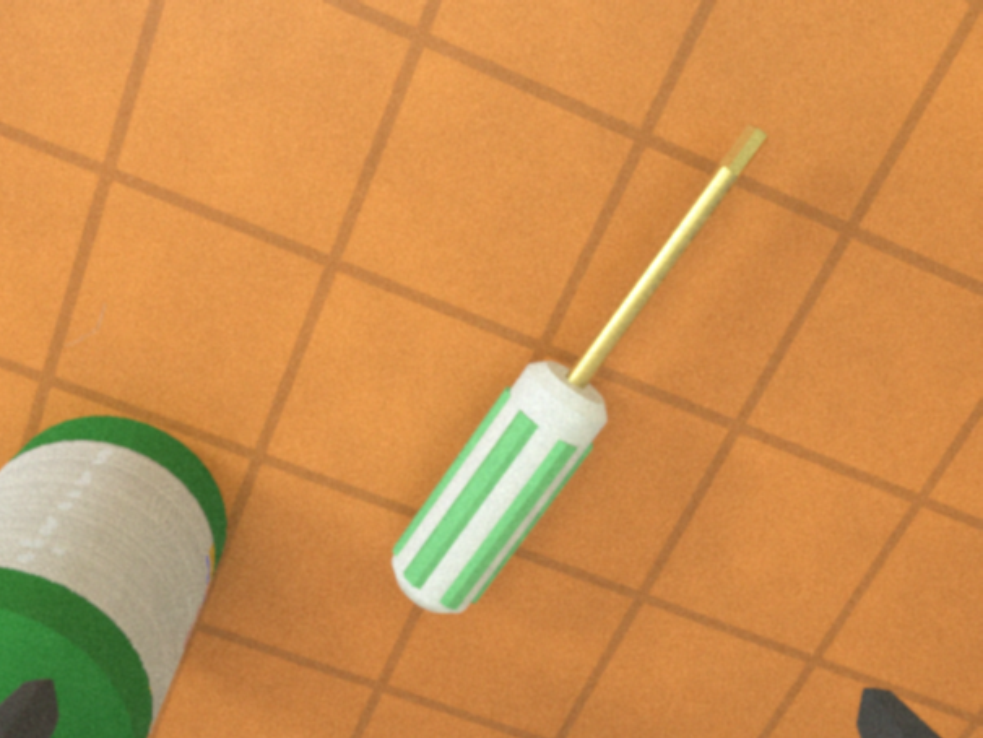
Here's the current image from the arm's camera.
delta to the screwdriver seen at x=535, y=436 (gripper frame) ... 2 centimetres right; 0 centimetres up; 9 centimetres forward.
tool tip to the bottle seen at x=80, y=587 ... 8 centimetres.
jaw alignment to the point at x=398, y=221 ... 1 centimetre left; 4 centimetres up.
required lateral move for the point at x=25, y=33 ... Left.
